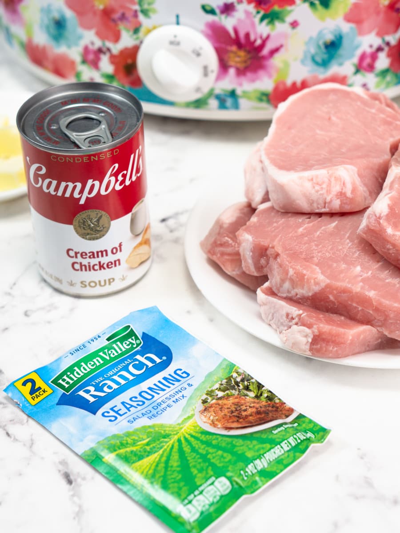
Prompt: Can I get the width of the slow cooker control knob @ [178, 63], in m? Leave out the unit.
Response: 0.053

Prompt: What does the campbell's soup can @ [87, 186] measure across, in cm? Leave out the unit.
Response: 6.5

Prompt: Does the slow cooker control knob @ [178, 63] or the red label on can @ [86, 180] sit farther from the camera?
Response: slow cooker control knob

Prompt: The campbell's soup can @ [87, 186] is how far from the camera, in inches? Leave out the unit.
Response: 20.8

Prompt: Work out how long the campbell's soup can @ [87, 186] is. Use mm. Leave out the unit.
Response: 118

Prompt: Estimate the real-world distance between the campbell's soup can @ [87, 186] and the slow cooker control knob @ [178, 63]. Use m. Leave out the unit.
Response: 0.163

